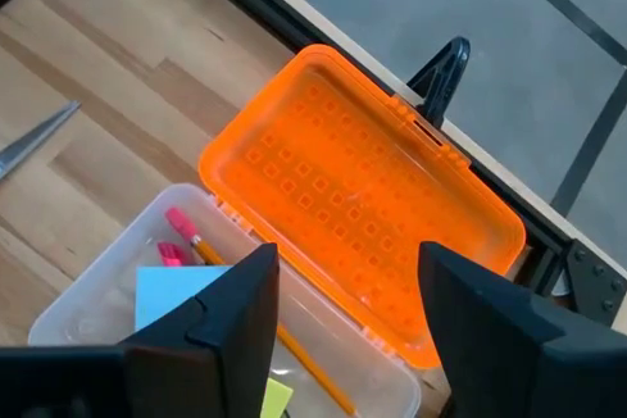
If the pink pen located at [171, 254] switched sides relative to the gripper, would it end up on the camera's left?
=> no
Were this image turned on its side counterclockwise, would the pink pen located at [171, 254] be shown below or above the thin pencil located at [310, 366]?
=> below
